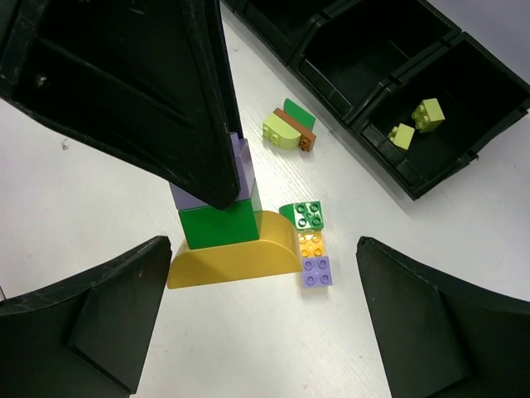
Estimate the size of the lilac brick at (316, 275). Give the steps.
Real size ≈ 3.1 cm
Opposite edges: (314, 257), (318, 286)
Size in pixels = √((318 - 314)² + (286 - 257)²) = 29 px
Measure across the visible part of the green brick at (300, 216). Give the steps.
Real size ≈ 3.1 cm
Opposite edges: (300, 203), (302, 230)
Size in pixels = √((302 - 300)² + (230 - 203)²) = 27 px
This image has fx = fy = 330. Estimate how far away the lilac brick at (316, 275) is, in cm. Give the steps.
Depth = focal length × real size / size in pixels = 330 × 3.1 / 29 = 35.3 cm
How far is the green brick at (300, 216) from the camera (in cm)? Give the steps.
Depth = focal length × real size / size in pixels = 330 × 3.1 / 27 = 37.9 cm
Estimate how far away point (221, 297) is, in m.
0.369
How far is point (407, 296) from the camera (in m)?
0.096
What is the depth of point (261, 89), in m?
0.459
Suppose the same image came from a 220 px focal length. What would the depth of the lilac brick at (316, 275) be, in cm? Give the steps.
Depth = focal length × real size / size in pixels = 220 × 3.1 / 29 = 23.5 cm
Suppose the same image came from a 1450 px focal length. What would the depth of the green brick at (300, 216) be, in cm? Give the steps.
Depth = focal length × real size / size in pixels = 1450 × 3.1 / 27 = 166.5 cm
